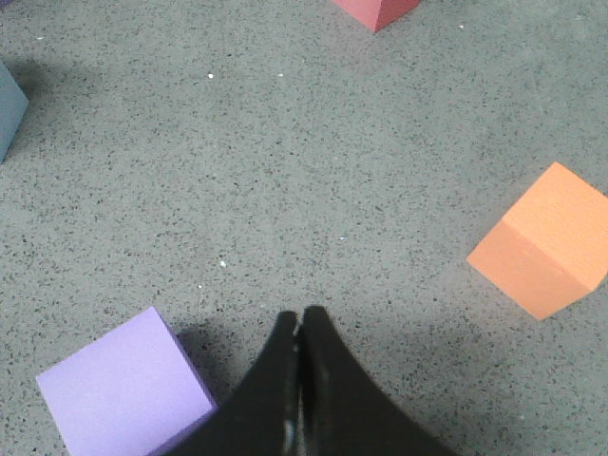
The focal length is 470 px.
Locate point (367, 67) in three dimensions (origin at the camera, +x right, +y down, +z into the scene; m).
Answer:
(0.057, -0.128, 0.404)

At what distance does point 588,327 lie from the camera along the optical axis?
0.306 m

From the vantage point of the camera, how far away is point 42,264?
30.7 cm

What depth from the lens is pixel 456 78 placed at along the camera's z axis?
40.4 cm

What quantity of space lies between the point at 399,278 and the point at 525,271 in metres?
0.076

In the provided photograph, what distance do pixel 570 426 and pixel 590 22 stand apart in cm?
37.1

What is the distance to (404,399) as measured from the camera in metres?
0.280

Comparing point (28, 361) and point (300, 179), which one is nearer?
point (28, 361)

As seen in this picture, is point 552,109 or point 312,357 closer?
point 312,357

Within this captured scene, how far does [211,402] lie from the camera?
22.3cm

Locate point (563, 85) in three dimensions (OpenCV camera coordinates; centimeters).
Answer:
(22.6, -11.4, 40.6)

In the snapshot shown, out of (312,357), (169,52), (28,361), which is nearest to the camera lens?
(312,357)

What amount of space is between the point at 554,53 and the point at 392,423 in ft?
1.485

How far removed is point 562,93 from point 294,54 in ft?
0.757

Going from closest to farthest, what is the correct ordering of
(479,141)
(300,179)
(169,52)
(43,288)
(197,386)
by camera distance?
(197,386) < (43,288) < (300,179) < (479,141) < (169,52)

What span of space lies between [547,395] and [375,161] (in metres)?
0.191

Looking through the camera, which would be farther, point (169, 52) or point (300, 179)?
point (169, 52)

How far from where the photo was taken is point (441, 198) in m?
0.347

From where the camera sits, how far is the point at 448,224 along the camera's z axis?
13.24 inches

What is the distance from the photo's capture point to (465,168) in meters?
0.360

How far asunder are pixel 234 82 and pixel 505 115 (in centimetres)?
22.5

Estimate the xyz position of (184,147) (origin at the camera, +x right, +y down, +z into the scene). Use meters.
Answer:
(-0.088, -0.053, 0.356)

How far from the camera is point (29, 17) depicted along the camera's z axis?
0.411 m
